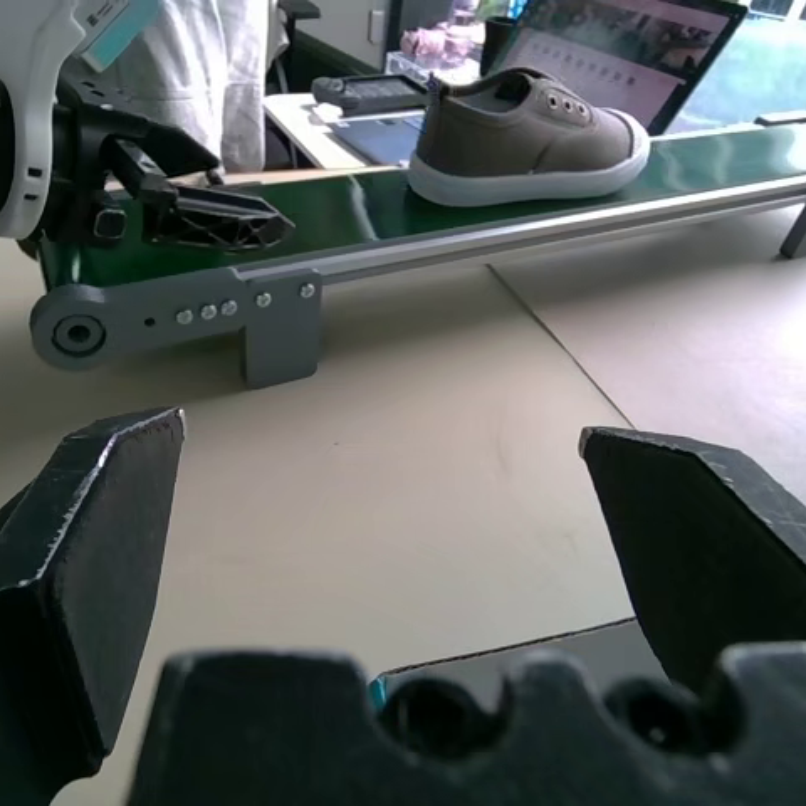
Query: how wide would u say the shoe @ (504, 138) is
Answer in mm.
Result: Approx. 70 millimeters.
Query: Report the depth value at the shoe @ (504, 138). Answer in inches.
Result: Approx. 14.0 inches.
